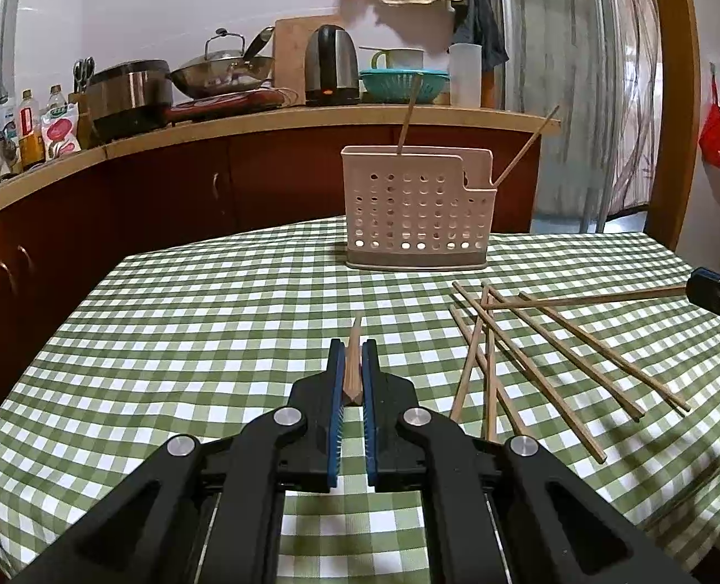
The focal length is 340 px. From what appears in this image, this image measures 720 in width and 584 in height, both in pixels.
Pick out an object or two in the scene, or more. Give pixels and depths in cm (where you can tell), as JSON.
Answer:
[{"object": "chopstick", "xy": [352, 363]}, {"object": "pale pink perforated utensil holder", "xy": [418, 211], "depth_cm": 38.3}, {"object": "green checked cloth", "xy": [221, 330], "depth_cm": 32.6}, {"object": "kitchen counter", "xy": [298, 116], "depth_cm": 63.0}]

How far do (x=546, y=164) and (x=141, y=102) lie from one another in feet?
5.757

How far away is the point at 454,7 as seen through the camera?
0.874 metres

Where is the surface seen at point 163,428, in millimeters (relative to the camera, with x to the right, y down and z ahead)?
(-149, 108, 216)

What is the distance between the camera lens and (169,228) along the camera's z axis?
0.764m

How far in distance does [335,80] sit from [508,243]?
58.9cm

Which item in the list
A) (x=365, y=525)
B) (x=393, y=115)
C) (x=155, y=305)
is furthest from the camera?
(x=393, y=115)

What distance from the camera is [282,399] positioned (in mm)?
253

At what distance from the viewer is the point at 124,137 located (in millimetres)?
719

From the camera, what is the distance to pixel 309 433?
7.5 cm

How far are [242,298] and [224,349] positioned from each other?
8.8 centimetres

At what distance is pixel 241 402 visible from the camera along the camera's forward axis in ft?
0.807

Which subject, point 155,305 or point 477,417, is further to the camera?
point 155,305

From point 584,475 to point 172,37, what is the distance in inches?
63.01

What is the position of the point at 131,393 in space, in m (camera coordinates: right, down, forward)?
(-0.202, 0.095, 0.245)

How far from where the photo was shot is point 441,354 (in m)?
0.295

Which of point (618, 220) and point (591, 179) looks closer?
point (591, 179)

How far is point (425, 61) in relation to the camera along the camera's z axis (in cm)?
102.7
